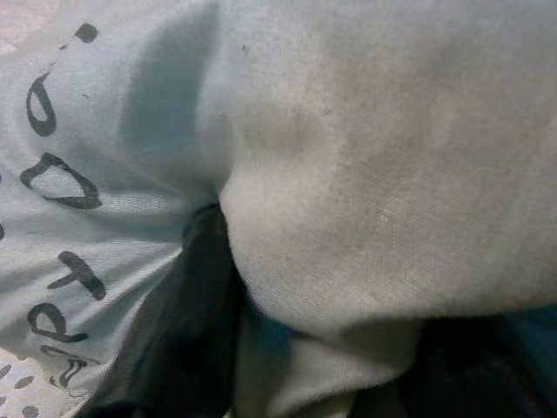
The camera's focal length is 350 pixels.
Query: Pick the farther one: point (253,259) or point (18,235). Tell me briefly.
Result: Point (18,235).
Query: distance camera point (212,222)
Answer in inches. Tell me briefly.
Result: Maybe 3.0 in.
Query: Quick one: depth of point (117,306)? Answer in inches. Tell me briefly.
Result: Close to 3.5 in.
